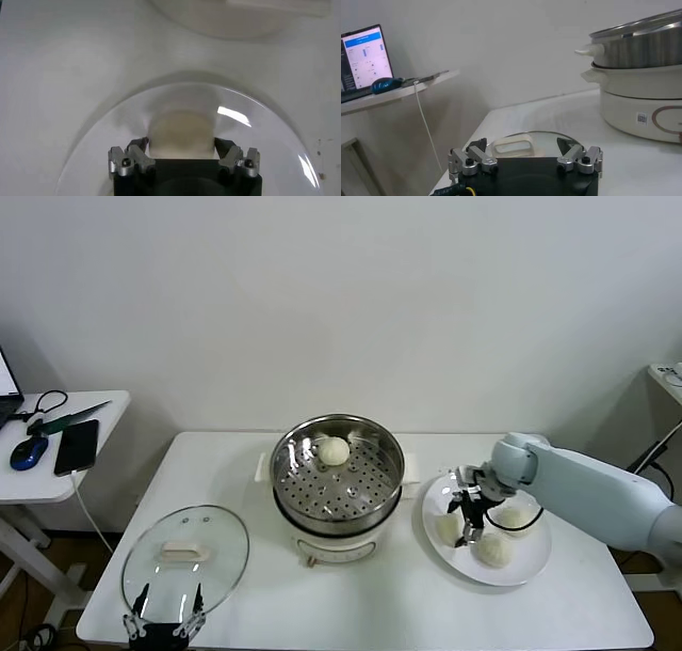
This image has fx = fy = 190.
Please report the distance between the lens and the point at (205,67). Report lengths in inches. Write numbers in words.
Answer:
ten inches
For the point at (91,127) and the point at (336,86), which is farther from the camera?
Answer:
the point at (336,86)
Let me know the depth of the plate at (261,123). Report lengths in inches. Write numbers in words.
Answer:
nine inches
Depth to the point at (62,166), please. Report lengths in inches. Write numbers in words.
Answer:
nine inches
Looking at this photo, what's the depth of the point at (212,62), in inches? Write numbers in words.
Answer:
ten inches
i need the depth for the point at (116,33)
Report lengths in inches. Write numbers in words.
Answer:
ten inches
